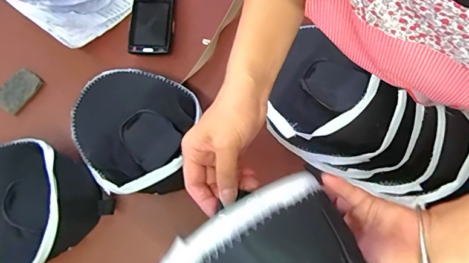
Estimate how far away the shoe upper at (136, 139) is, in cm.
55.5
